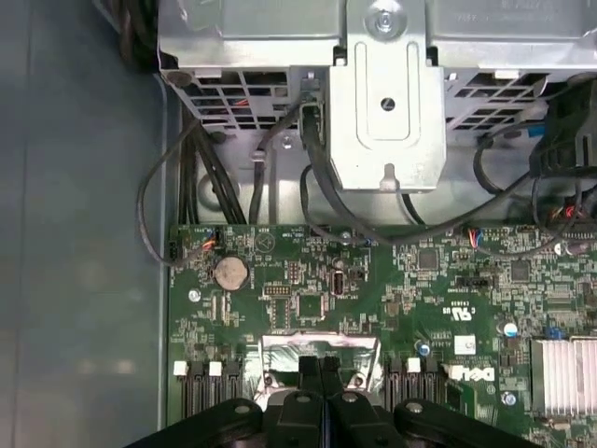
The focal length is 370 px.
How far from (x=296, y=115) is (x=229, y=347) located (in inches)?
5.70

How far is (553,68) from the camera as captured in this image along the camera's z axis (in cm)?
15.9

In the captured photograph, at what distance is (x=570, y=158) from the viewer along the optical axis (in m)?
0.163

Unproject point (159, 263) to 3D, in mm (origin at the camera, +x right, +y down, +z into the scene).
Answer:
(-83, 21, 223)

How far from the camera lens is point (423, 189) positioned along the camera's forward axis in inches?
6.04

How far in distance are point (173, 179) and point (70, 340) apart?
131 mm

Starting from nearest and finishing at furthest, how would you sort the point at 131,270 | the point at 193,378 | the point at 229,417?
1. the point at 229,417
2. the point at 131,270
3. the point at 193,378

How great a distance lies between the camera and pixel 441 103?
154 mm

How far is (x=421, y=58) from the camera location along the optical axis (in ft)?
0.508

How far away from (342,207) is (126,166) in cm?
10.7

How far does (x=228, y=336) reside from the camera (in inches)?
9.04

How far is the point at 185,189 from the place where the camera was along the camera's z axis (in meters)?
0.248

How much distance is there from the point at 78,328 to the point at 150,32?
0.127 meters

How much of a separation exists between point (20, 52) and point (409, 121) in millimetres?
139

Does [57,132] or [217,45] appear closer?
[57,132]

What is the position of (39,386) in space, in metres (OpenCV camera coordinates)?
(-0.083, 0.051, 0.119)

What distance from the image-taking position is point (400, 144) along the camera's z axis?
153 mm

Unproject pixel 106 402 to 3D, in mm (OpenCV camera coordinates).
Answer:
(-84, 77, 162)

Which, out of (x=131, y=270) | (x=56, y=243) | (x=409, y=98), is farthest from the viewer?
(x=131, y=270)

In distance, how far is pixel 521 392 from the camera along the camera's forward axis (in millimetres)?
226

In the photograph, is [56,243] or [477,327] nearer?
[56,243]

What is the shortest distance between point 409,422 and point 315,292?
12.9 cm
